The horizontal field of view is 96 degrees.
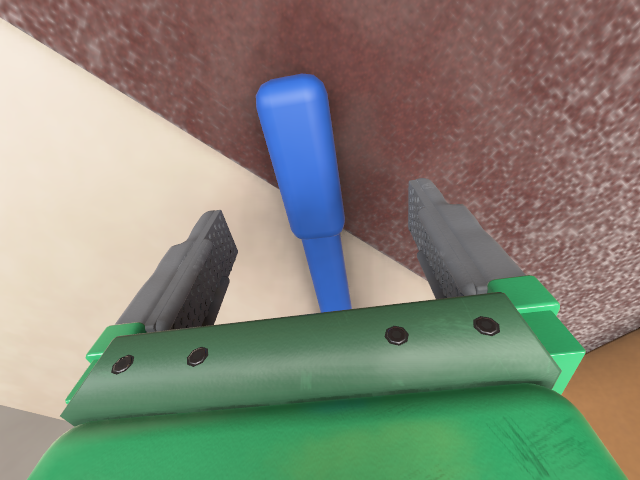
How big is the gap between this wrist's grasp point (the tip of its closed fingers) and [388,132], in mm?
73

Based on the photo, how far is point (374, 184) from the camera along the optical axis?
0.196 metres

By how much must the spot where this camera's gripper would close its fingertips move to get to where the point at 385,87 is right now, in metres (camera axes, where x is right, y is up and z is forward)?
(0.038, 0.074, 0.009)

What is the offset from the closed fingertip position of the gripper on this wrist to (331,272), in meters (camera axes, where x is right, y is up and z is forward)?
(0.010, -0.035, 0.062)

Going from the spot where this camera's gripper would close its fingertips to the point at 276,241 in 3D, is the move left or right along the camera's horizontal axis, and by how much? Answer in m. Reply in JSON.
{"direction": "left", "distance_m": 0.033}

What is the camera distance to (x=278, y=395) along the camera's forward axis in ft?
0.176

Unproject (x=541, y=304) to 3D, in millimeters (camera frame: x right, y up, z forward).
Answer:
(53, -15, 70)

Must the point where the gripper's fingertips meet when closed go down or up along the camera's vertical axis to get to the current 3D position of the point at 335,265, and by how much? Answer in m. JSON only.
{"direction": "down", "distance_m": 0.030}

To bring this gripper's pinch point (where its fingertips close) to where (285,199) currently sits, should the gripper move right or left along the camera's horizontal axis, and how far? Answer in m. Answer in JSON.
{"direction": "left", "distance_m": 0.019}

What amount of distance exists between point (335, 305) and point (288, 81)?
16.6 centimetres

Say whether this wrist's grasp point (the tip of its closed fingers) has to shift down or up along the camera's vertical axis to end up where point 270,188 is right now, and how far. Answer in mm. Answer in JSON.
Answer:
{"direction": "up", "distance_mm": 25}

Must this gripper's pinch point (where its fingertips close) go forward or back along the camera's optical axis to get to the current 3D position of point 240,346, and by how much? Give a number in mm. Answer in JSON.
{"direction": "back", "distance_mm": 89}

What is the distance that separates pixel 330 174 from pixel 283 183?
0.092 ft

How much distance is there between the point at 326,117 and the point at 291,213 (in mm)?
61

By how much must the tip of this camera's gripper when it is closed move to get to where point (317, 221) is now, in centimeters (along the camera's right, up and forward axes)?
(0.0, 0.0, 3.1)

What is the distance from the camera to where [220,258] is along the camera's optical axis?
0.457ft

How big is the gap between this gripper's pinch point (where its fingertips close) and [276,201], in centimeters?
6.9

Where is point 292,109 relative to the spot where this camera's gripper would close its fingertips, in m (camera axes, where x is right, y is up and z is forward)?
(-0.012, 0.053, -0.010)

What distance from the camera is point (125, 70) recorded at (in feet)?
0.519

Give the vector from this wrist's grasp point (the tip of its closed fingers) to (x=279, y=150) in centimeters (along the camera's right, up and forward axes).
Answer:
(-2.0, 3.7, 0.4)
